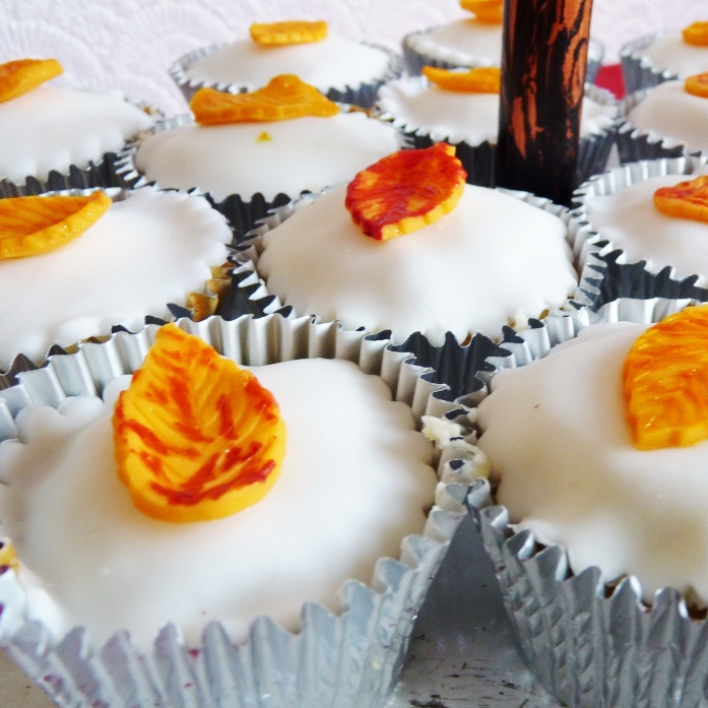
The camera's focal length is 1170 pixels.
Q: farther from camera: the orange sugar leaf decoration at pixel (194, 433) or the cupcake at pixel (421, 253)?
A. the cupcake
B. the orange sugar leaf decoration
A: A. the cupcake
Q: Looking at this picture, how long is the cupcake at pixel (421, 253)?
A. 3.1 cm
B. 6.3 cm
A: B. 6.3 cm
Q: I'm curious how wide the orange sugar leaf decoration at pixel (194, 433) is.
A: 2.4 cm
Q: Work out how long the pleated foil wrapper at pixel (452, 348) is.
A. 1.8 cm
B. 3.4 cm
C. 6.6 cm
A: C. 6.6 cm
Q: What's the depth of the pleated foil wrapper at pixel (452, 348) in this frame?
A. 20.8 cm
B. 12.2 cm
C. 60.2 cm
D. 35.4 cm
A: A. 20.8 cm
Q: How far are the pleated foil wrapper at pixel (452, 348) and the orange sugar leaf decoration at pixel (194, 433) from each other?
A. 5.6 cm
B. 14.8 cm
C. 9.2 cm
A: A. 5.6 cm
